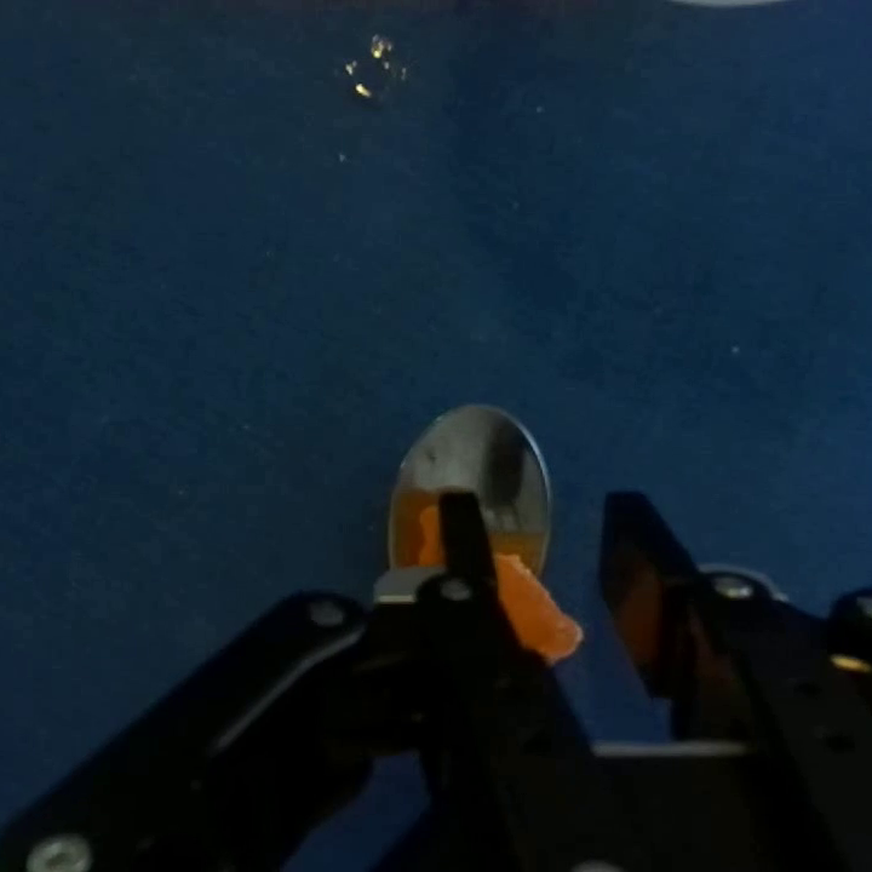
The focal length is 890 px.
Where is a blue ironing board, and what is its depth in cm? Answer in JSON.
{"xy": [104, 286], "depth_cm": 19.3}
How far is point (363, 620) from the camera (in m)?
0.12
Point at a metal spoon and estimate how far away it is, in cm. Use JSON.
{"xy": [475, 452], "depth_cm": 18.9}
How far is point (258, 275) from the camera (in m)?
0.19
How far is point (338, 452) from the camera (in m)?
0.19
